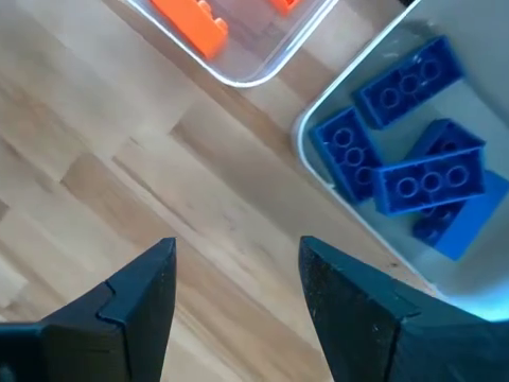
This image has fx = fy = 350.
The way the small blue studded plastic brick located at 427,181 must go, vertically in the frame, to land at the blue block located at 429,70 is up.
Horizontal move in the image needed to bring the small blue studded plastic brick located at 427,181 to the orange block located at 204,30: left.
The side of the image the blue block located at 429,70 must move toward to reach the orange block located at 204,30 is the left.
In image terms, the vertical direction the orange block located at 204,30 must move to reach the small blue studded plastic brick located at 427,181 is down.
